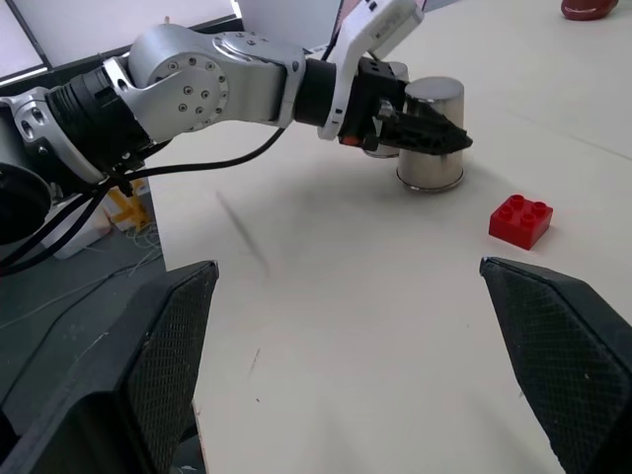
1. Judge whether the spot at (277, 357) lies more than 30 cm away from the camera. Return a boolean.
False
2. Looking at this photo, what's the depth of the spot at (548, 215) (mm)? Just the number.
263
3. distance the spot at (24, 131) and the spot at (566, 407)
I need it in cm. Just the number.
29.2
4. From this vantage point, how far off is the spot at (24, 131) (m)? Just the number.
0.234
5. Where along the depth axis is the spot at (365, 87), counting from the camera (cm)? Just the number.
27.2
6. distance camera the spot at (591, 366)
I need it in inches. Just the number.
2.5
